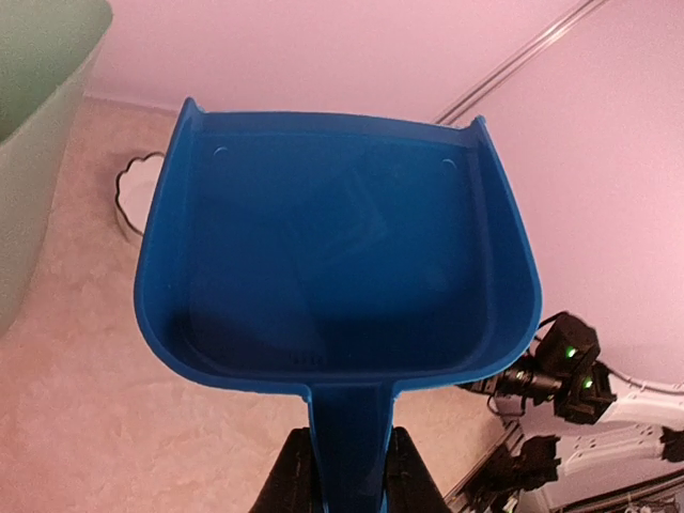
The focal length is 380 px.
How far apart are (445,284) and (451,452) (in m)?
0.584

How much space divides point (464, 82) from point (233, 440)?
2.786 ft

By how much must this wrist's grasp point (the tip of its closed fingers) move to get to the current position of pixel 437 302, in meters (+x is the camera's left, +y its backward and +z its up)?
(-0.030, -0.028, 0.036)

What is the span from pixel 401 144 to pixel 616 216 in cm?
72.6

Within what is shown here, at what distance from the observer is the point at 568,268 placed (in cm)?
70.5

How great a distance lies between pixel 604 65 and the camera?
0.620 m

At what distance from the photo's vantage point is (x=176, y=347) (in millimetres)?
95

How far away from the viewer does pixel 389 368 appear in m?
0.113

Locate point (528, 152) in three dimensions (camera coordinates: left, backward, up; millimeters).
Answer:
(-421, -766, 238)

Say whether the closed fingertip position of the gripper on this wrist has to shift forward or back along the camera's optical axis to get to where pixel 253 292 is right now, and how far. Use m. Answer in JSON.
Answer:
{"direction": "forward", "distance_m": 0.025}

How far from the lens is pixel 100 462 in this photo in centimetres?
26.1

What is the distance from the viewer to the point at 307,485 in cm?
6.9

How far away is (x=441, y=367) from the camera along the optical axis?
113 mm

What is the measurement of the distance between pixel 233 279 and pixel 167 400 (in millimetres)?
298

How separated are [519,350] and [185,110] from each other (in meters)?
0.141

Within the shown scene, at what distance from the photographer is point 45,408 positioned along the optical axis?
0.816 ft

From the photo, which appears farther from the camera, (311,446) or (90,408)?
(90,408)

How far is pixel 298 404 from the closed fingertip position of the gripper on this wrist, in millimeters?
379

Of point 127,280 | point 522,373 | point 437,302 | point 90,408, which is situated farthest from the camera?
point 522,373

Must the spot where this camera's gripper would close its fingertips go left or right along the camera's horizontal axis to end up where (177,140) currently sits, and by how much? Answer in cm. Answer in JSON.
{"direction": "left", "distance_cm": 5.9}

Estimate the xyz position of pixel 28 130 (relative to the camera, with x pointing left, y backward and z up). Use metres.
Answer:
(0.139, -0.119, 0.056)

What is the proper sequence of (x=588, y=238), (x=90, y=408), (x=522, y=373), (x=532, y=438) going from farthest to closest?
1. (x=588, y=238)
2. (x=532, y=438)
3. (x=522, y=373)
4. (x=90, y=408)

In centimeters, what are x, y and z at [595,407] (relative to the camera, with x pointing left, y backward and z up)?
(-34.1, -40.3, -20.3)

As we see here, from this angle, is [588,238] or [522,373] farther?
[588,238]

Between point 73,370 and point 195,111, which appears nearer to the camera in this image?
point 195,111

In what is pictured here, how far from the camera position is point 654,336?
566 millimetres

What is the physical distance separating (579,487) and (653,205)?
25.71 inches
